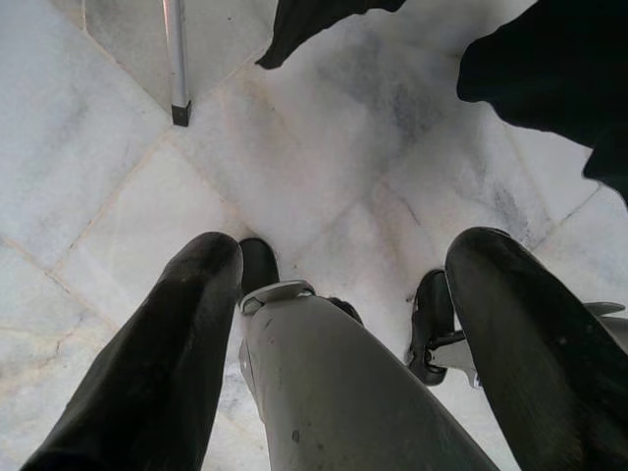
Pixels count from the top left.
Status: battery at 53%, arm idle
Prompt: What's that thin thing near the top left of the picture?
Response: A silver metal leg with a black tip

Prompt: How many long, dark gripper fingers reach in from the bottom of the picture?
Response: Two

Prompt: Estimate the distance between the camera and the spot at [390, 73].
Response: Looks like 644 millimeters.

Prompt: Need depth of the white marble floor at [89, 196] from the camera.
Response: The camera is 585 millimeters from the white marble floor at [89, 196].

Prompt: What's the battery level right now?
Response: The battery is at 53%.

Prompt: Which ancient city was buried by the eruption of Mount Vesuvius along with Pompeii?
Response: Herculaneum

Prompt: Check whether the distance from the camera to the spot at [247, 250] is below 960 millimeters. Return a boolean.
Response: True

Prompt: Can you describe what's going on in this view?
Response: The camera looks down at a pale, grey-veined marble tiled floor. Dark gripper fingers and a grey metallic part rise from the bottom, while a slim metal leg and some dark, wavy-edged shapes appear along the top.

